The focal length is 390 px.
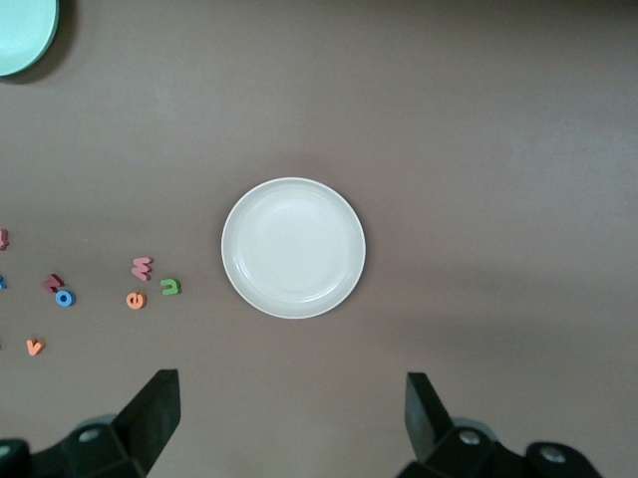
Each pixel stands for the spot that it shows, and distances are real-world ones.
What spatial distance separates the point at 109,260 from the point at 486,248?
1.815 feet

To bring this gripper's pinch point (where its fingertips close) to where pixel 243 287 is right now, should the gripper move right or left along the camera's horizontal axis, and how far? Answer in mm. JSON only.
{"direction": "left", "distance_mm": 100}

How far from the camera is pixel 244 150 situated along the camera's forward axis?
537mm

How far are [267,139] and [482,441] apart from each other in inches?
19.12

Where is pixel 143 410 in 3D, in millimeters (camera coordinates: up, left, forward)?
(-53, 56, 119)

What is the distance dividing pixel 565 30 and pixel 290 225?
437mm

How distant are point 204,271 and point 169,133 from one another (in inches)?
7.95

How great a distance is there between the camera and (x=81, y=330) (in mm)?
599

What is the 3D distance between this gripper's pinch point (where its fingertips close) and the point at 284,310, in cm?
39.9

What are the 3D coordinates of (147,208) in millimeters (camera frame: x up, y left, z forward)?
(47, 254, 559)

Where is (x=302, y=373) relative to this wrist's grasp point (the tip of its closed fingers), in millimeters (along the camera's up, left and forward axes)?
(-145, 18, 426)

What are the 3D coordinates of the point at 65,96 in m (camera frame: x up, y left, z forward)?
(0.204, 0.361, 0.538)

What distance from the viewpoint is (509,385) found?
57.2 centimetres

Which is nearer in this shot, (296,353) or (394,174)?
(394,174)

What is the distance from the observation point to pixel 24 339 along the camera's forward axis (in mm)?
608

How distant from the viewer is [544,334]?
556 millimetres

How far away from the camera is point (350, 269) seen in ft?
1.779

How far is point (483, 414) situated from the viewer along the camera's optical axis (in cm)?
58.2

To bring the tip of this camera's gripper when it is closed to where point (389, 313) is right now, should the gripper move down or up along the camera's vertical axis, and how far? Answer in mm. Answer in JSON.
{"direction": "down", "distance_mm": 47}

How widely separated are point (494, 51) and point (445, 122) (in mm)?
108

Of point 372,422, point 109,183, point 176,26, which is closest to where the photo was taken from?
point 176,26

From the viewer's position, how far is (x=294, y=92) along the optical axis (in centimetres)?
51.9

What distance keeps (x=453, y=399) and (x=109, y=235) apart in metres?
0.572

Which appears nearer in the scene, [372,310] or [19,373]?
[372,310]

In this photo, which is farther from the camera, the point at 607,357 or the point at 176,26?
the point at 607,357

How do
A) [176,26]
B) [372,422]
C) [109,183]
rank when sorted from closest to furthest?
[176,26] → [109,183] → [372,422]

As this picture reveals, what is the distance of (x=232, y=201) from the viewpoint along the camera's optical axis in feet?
1.804
